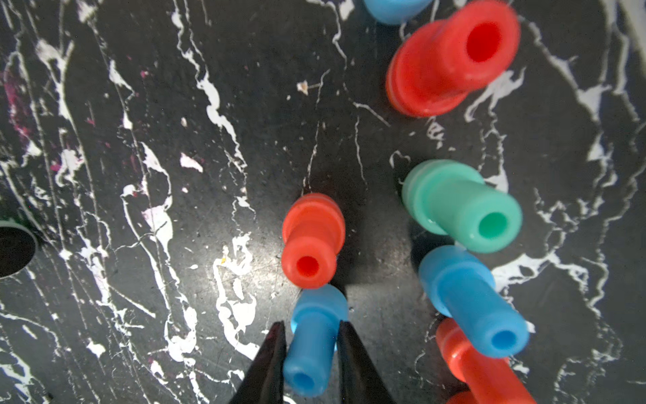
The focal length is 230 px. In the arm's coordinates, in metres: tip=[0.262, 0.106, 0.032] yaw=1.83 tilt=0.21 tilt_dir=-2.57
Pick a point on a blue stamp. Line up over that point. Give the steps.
Blue stamp: at (307, 354)
Where the gripper would land: (315, 333)
Gap right in the image: about -0.001 m
Gap up in the image: about 0.008 m (as if seen from straight overhead; perspective puts the point's pixel below the landing spot)
Image right, in the arm's axes = (cos(yaw), sin(yaw)) = (cos(1.83), sin(1.83)) = (-0.256, 0.967)
Image up, in the arm's axes = (-sin(yaw), cos(yaw)) = (-0.967, -0.256)
Move = gap right * image right + gap up * image up = -0.001 * (-0.256, 0.967) + 0.008 * (-0.967, -0.256) = (-0.007, -0.003) m
Target = tip + move = (0.262, 0.106) + (-0.007, -0.003) = (0.255, 0.103) m
Distance to move = sqrt((-0.007)^2 + (-0.003)^2) = 0.008 m
Lined up before moving (within 0.02 m)? 0.008 < 0.02, so yes
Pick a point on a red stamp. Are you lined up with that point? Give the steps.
Red stamp: at (311, 241)
Where the gripper would land: (315, 333)
Gap right in the image: about 0.000 m
Gap up in the image: about 0.046 m
Image right, in the arm's axes = (cos(yaw), sin(yaw)) = (cos(1.83), sin(1.83)) = (-0.256, 0.967)
Image up, in the arm's axes = (-sin(yaw), cos(yaw)) = (-0.967, -0.256)
Move = gap right * image right + gap up * image up = 0.000 * (-0.256, 0.967) + 0.046 * (-0.967, -0.256) = (-0.044, -0.012) m
Target = tip + move = (0.262, 0.106) + (-0.044, -0.012) = (0.218, 0.094) m
Distance to move = sqrt((-0.044)^2 + (-0.012)^2) = 0.046 m
Lined up (within 0.02 m)? 0.046 >= 0.02, so no
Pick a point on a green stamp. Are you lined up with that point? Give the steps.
Green stamp: at (461, 206)
Where the gripper would land: (315, 333)
Gap right in the image: about 0.043 m
Gap up in the image: about 0.057 m
Image right, in the arm's axes = (cos(yaw), sin(yaw)) = (cos(1.83), sin(1.83)) = (-0.256, 0.967)
Image up, in the arm's axes = (-sin(yaw), cos(yaw)) = (-0.967, -0.256)
Move = gap right * image right + gap up * image up = 0.043 * (-0.256, 0.967) + 0.057 * (-0.967, -0.256) = (-0.066, 0.027) m
Target = tip + move = (0.262, 0.106) + (-0.066, 0.027) = (0.196, 0.133) m
Distance to move = sqrt((-0.066)^2 + 0.027^2) = 0.071 m
Lined up (within 0.02 m)? 0.071 >= 0.02, so no
